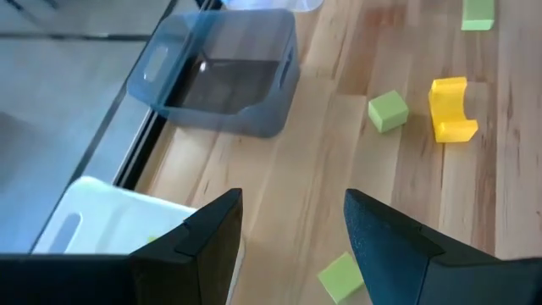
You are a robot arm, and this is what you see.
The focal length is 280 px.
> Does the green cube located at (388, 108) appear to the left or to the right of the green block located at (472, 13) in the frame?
left
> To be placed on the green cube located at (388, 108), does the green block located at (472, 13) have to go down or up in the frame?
down
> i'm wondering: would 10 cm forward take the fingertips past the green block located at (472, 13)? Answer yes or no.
No
